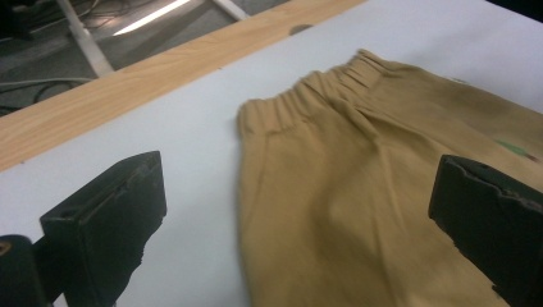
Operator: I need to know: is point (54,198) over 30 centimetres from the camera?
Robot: no
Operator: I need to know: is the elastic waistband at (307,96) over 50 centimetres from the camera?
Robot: no
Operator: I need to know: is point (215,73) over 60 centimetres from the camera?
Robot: no
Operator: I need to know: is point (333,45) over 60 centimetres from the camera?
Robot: no
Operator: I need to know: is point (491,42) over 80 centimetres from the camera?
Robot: no
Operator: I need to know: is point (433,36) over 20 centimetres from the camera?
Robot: yes
